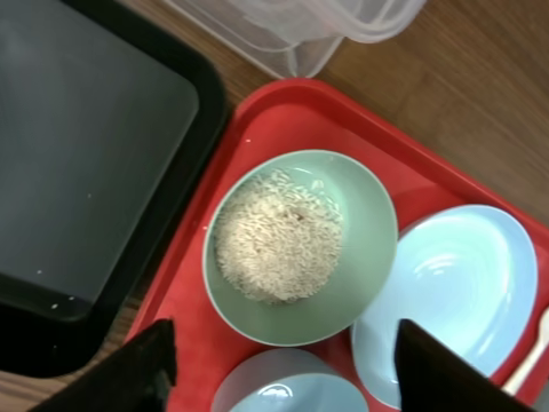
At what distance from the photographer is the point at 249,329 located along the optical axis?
0.22 m

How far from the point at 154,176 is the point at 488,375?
0.35m

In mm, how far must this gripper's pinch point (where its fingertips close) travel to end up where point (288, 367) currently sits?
163

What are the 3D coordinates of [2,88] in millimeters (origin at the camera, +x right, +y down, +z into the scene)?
(-138, -59, 191)

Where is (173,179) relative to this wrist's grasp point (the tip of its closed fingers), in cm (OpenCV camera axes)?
(-6.1, -5.0, 12.3)

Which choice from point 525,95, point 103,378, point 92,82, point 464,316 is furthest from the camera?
point 464,316

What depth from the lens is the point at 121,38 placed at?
19.9 cm

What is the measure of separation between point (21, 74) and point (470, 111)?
29.3cm

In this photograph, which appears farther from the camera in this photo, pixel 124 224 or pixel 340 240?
pixel 340 240

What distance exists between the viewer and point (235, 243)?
0.762 ft

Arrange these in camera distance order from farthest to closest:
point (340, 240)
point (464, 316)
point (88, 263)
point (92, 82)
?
point (464, 316) → point (340, 240) → point (88, 263) → point (92, 82)

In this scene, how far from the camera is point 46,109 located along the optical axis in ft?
0.65

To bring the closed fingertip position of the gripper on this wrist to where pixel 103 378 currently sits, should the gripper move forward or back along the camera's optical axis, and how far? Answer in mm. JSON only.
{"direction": "back", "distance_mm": 31}

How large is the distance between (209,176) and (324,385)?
0.576ft

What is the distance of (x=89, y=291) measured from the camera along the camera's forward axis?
22.9 centimetres

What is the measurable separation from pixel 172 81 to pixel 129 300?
13.7 cm

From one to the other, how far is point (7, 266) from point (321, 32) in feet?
0.75

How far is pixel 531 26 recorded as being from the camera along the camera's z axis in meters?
0.28

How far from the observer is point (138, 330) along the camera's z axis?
23.5cm

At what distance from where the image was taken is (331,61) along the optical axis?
238 millimetres

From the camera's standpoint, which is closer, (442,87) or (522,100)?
(442,87)

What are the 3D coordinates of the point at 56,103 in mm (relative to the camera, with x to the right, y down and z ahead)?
(-115, -54, 200)

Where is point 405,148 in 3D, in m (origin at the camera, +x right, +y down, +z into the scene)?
(0.091, -0.040, 0.254)

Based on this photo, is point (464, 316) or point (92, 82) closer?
point (92, 82)

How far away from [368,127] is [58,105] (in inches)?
7.16

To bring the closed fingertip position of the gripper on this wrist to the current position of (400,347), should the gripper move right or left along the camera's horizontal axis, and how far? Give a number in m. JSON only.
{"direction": "right", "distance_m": 0.029}

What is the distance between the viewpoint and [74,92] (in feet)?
0.66
